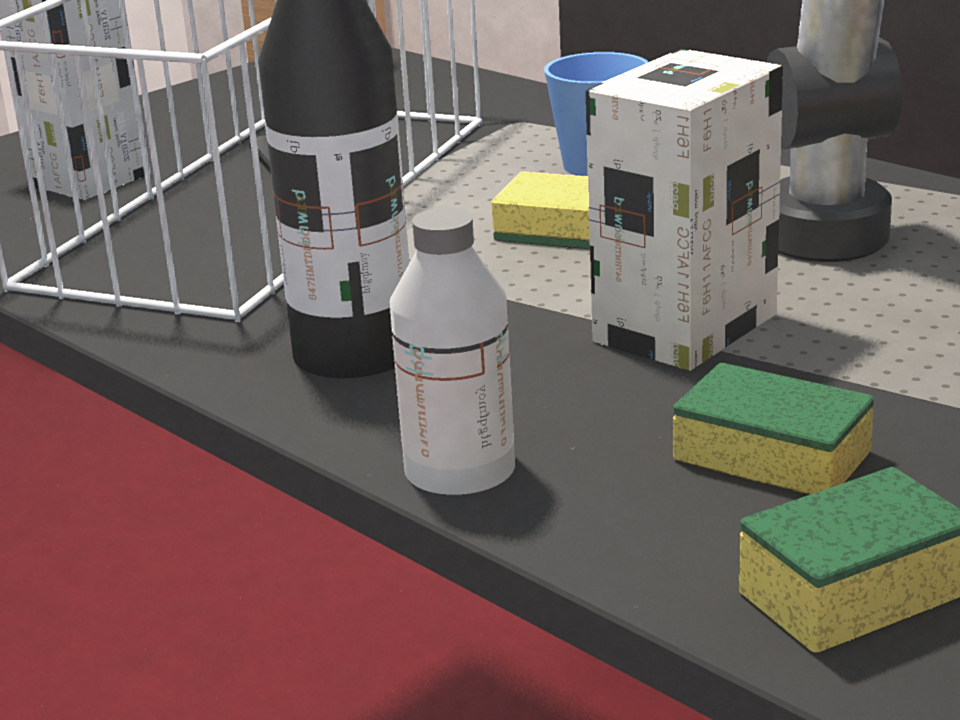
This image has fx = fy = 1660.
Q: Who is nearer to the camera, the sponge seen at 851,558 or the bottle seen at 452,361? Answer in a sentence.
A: The nearer one is the sponge.
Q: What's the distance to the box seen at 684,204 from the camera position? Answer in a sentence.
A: That's 923 millimetres.
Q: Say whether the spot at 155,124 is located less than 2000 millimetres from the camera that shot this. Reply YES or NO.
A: YES.
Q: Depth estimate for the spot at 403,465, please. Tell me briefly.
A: Depth: 887 millimetres.
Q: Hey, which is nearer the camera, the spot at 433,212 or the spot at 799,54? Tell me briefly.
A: Closer: the spot at 433,212
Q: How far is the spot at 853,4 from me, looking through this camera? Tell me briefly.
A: Close to 1022 millimetres.
